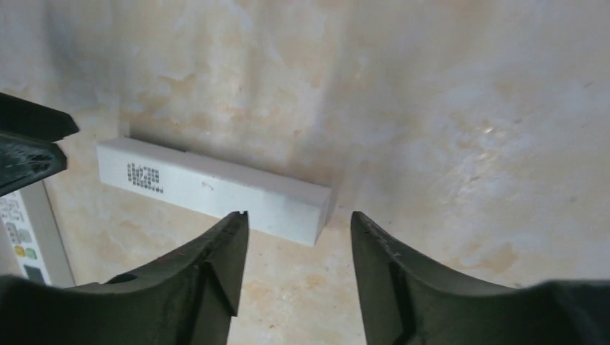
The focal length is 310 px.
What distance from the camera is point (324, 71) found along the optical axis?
0.166 metres

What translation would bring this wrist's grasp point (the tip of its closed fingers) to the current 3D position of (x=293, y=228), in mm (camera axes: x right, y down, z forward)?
(-3, 10, 27)

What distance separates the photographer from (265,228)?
0.592 feet

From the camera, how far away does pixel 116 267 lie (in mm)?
272

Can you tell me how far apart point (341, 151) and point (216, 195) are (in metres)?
0.077

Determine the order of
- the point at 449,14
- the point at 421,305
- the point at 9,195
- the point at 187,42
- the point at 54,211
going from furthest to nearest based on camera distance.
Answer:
the point at 54,211, the point at 9,195, the point at 187,42, the point at 449,14, the point at 421,305

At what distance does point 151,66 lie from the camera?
19.6cm

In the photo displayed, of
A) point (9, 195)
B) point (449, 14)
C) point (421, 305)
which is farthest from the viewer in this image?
point (9, 195)

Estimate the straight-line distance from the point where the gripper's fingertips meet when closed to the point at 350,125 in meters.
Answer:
0.060

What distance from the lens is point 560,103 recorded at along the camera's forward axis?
0.140 m

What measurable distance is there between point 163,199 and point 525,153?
203mm

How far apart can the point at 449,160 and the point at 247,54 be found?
0.125 m

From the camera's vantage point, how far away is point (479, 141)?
0.155 meters

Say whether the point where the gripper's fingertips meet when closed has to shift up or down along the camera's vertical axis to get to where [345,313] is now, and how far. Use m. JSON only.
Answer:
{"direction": "down", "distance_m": 0.075}

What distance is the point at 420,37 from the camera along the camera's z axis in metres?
0.148

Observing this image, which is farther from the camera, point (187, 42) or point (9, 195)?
point (9, 195)

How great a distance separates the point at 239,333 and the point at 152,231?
0.356 ft

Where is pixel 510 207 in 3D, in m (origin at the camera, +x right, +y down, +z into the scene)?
(0.107, 0.017, 0.160)

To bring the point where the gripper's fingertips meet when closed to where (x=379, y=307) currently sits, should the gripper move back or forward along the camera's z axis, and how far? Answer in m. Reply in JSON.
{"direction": "back", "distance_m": 0.056}

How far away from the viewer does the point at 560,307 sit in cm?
3.2

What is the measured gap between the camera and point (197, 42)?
18.2 centimetres

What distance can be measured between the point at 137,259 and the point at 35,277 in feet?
0.355

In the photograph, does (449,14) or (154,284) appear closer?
(154,284)

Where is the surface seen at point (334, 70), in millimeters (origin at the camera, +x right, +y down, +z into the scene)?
(15, -55, 164)

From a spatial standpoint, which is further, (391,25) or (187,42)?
(187,42)

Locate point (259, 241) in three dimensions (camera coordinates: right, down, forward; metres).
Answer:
(-0.032, 0.046, 0.216)

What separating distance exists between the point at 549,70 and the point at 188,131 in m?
0.198
